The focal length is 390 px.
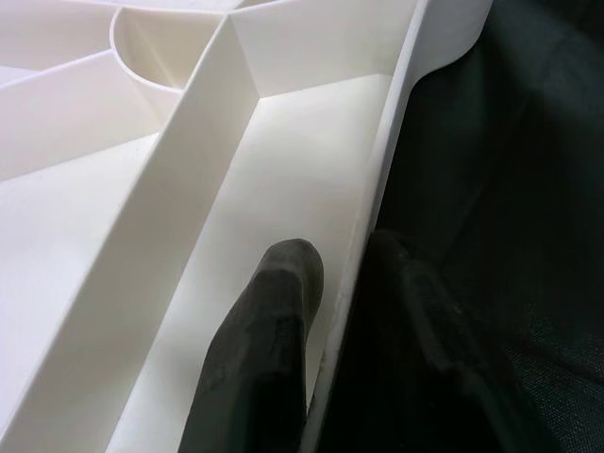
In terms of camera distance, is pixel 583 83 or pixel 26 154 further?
pixel 26 154

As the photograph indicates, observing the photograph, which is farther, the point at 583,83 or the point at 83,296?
the point at 583,83

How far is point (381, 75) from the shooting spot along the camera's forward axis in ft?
0.487

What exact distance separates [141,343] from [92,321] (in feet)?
0.080

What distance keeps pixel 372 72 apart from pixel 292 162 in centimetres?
4.8

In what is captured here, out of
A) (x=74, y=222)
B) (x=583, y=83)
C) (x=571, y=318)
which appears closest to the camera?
(x=571, y=318)

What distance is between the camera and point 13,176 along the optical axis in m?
0.183

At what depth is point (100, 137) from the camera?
17.1cm

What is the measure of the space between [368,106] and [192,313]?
98 millimetres

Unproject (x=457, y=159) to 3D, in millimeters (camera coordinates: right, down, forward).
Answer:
(48, -21, 122)

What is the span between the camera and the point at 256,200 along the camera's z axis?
0.463ft

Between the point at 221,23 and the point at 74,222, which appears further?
the point at 74,222

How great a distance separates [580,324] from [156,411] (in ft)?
0.382

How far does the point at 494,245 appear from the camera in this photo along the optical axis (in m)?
0.106

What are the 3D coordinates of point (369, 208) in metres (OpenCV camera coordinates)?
(0.013, -0.004, 0.080)

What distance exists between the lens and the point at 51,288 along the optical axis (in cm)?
14.8

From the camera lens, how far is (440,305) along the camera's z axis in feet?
0.207

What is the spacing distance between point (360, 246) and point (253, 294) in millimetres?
24

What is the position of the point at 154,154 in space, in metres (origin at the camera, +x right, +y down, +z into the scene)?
(-0.044, -0.021, 0.112)

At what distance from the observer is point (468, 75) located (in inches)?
5.38

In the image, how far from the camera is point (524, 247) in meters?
0.104

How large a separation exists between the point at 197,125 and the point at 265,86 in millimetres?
44

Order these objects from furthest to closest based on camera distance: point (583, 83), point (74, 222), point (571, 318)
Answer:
1. point (74, 222)
2. point (583, 83)
3. point (571, 318)
